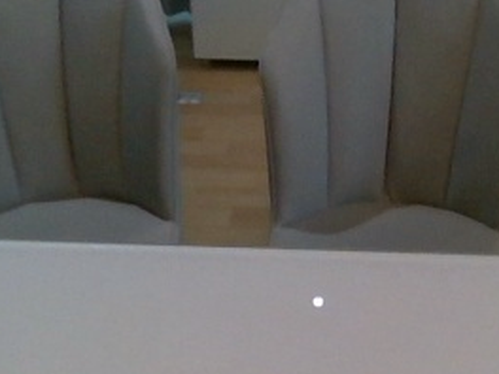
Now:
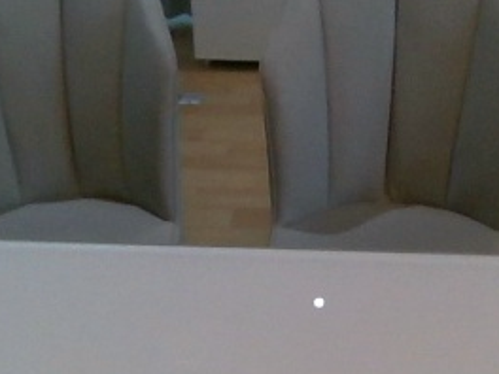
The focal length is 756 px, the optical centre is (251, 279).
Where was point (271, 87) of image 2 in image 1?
[270, 86]
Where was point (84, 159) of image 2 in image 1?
[83, 158]
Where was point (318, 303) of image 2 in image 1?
[317, 302]
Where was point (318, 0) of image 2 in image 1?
[318, 0]
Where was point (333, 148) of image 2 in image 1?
[333, 147]
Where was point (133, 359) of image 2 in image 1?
[132, 359]
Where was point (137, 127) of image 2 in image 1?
[136, 126]
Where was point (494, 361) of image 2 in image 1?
[493, 361]
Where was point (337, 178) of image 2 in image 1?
[336, 177]
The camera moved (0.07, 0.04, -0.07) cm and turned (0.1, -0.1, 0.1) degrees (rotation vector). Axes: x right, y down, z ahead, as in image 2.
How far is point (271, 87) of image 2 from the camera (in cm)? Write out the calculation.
Same point in image 1: (270, 86)
Lens distortion: small
With the camera's turn undone = (270, 86) rotated by (-0.1, 0.1, -0.1) degrees = (271, 87)
Disparity in x = 271 - 271 = 0 px, too small to triangulate
Estimated depth ≈ 114.0 cm
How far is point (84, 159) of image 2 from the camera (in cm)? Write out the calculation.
Same point in image 1: (83, 158)
Lens distortion: small
With the camera's turn undone = (83, 158) rotated by (-0.1, 0.1, -0.1) degrees = (84, 160)
Disparity in y = 160 - 159 = 1 px, too small to triangulate
Estimated depth ≈ 124.7 cm
